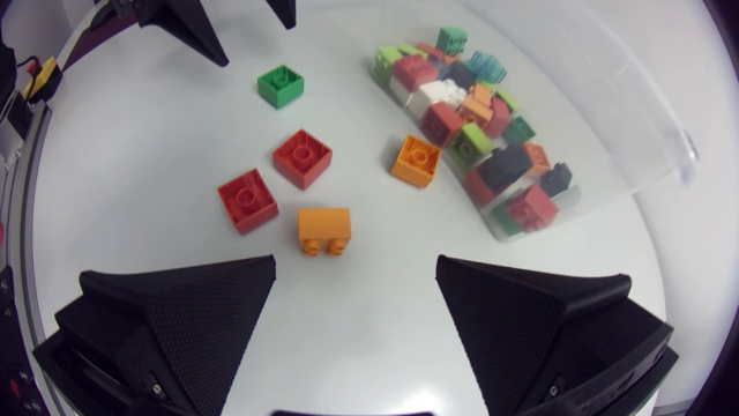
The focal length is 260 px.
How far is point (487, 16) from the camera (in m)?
0.12
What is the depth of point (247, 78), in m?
0.24
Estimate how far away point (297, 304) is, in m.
0.16
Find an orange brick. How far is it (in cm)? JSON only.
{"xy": [323, 229], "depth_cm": 15.3}
